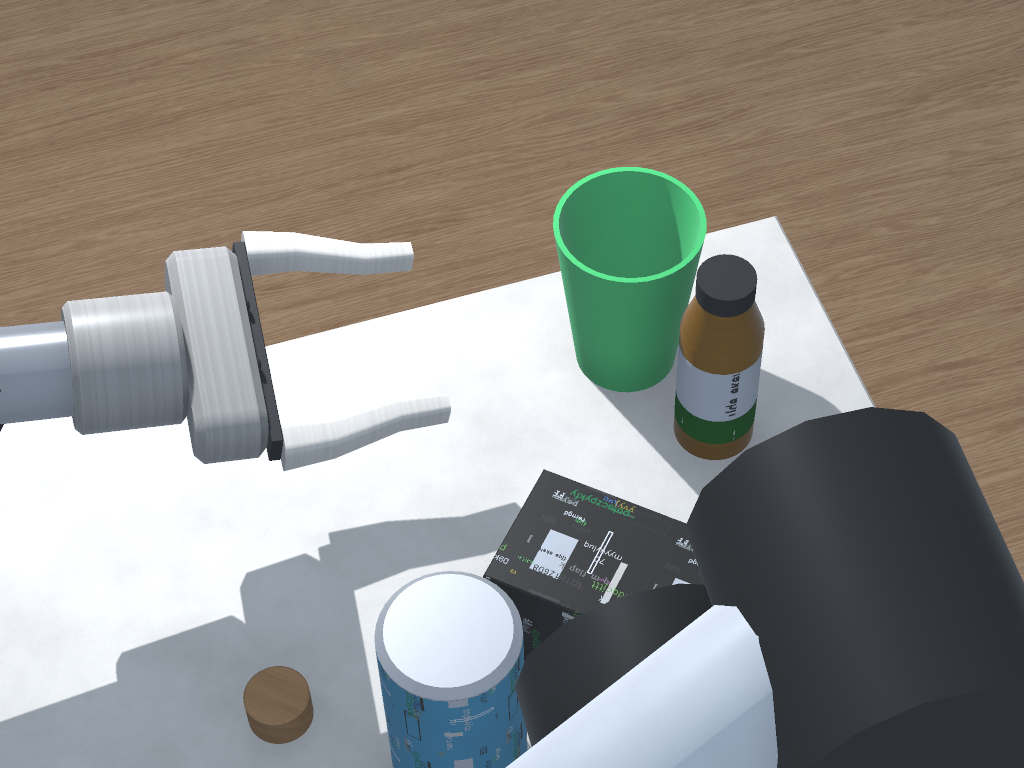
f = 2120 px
- distance the cup at pixel x=628, y=243 and the bottle at pixel x=719, y=360
a) 11.7 cm
b) 6.1 cm
- a
- Judge whether the cup at pixel x=628, y=243 lies more than 230 cm away from the camera.
a) No
b) Yes
- a
- From where this photo was taken, how far away is the bottle at pixel x=719, y=360?
a) 908.9 cm
b) 445.0 cm
c) 217.9 cm
d) 106.7 cm
- d
- how far away is the point at x=555, y=231 from the can at pixel x=451, y=673
a) 27.0 cm
b) 19.0 cm
c) 38.5 cm
d) 13.4 cm
- a
- What distance separates the point at x=457, y=158 from the point at x=318, y=410?
a) 123.9 cm
b) 213.6 cm
c) 368.1 cm
d) 71.9 cm
- a
- Compute the depth of the can at pixel x=451, y=673 in camera coordinates.
a) 37.6 cm
b) 92.4 cm
c) 59.0 cm
- b
